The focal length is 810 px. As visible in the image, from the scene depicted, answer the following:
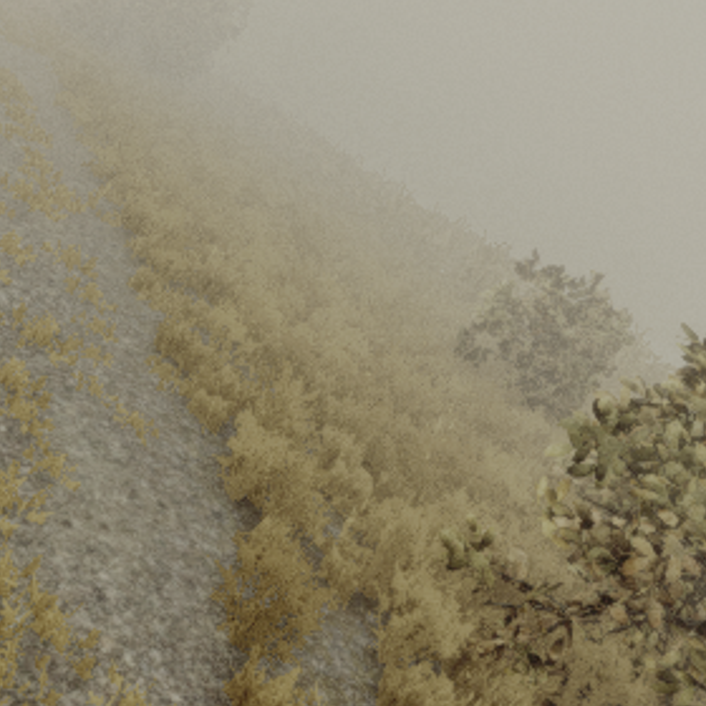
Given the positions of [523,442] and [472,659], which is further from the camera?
[523,442]

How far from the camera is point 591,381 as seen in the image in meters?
12.8

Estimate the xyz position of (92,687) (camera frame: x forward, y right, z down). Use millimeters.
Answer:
(3660, -1166, 1444)

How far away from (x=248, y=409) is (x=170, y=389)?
70cm

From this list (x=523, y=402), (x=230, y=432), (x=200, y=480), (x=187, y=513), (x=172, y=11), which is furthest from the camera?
(x=172, y=11)

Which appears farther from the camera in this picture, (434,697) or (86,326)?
(86,326)

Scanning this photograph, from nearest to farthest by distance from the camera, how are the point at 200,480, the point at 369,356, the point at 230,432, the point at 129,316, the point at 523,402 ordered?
1. the point at 200,480
2. the point at 230,432
3. the point at 129,316
4. the point at 369,356
5. the point at 523,402

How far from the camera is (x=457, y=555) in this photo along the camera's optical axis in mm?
6503

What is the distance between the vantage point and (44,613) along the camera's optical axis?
12.1 feet

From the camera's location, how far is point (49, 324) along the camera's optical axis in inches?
236

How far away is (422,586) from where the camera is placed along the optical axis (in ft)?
18.7

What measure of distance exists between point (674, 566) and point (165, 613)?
2.70 m

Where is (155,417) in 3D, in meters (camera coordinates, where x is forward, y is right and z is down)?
(6.20, -1.54, 0.49)

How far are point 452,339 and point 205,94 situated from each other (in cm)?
3078

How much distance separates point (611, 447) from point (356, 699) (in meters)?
2.07

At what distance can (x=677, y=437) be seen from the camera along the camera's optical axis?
18.3ft

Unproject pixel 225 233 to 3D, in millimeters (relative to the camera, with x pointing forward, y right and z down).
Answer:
(12959, -2096, -1961)

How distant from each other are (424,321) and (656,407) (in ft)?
33.5

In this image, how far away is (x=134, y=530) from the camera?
4.82m

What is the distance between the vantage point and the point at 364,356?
35.2ft

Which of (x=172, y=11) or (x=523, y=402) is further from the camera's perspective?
(x=172, y=11)
